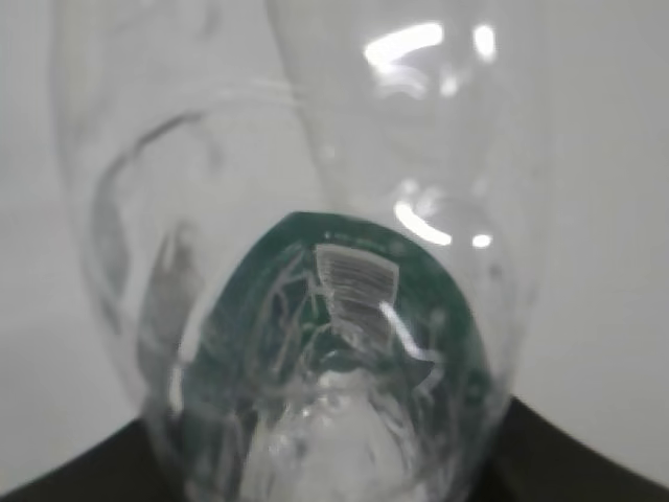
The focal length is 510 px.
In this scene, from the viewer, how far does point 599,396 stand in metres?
0.342

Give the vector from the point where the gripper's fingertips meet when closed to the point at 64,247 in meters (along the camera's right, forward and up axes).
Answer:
(-0.143, 0.153, 0.018)

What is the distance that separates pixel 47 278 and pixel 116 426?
8.7cm

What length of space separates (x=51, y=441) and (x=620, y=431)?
13.26 inches

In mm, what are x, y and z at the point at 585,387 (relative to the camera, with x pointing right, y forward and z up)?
(164, 341, -102)

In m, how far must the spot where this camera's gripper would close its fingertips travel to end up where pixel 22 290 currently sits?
0.198

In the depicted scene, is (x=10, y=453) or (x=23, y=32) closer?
(x=10, y=453)

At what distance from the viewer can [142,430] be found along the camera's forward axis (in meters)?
0.075

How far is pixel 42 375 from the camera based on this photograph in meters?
0.248

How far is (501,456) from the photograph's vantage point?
6.8cm

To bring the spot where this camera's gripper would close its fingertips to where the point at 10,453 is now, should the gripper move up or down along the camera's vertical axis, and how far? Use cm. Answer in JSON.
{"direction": "down", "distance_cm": 7.2}

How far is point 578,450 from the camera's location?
2.74 inches

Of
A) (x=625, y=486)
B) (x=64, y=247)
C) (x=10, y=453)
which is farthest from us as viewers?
(x=64, y=247)

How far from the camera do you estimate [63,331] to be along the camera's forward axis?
0.264 meters

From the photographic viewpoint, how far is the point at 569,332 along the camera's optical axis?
0.343 meters

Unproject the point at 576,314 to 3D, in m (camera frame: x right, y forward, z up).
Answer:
(0.159, 0.344, -0.054)

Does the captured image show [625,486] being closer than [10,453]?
Yes

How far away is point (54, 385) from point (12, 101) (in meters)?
0.145

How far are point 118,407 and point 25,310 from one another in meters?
0.074

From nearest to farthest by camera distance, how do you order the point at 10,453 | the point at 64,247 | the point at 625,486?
the point at 625,486
the point at 10,453
the point at 64,247

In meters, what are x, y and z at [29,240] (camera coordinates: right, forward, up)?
(-0.153, 0.257, -0.004)

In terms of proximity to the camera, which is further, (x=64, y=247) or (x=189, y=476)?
(x=64, y=247)

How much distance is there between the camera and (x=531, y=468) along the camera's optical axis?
0.210 feet

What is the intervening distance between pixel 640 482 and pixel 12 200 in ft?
0.915

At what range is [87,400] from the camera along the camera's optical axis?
10.49 inches

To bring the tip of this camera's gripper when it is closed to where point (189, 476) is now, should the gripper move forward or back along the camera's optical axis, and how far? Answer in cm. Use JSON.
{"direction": "back", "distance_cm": 5.6}
